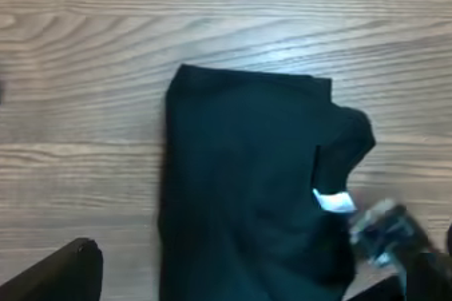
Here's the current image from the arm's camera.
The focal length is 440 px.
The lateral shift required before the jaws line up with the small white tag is 72 mm right.
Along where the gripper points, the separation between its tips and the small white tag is 262 mm.
